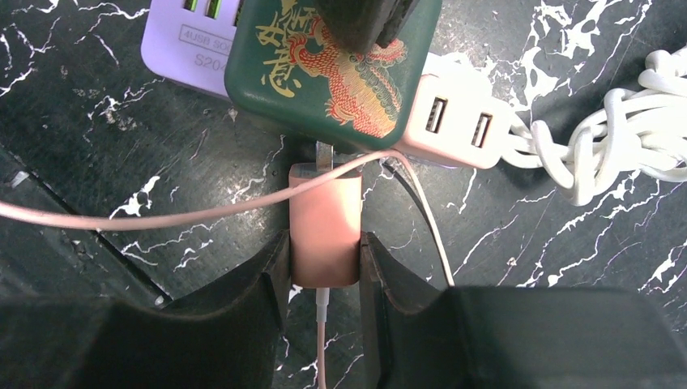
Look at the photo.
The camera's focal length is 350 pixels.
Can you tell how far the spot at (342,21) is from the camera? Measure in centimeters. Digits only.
8.6

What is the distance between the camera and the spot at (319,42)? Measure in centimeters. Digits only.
9.9

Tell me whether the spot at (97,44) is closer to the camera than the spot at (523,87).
Yes

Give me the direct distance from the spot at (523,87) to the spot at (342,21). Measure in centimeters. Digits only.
15.7

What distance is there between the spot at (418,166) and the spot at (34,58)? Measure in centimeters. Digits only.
20.5

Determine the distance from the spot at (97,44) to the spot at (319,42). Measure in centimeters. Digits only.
14.3

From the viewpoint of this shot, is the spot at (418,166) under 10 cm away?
No

